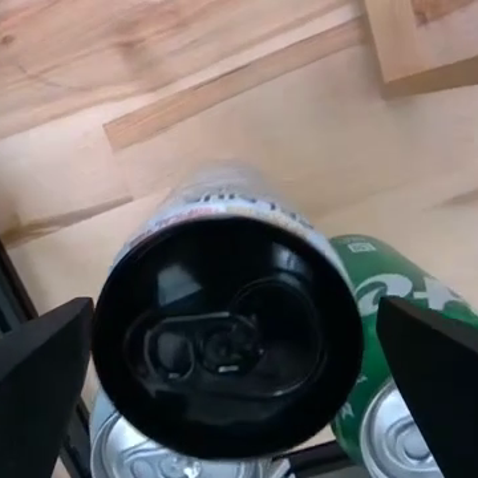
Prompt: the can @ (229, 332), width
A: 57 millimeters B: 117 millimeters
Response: A

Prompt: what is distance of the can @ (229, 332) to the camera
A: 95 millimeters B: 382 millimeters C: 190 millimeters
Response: A

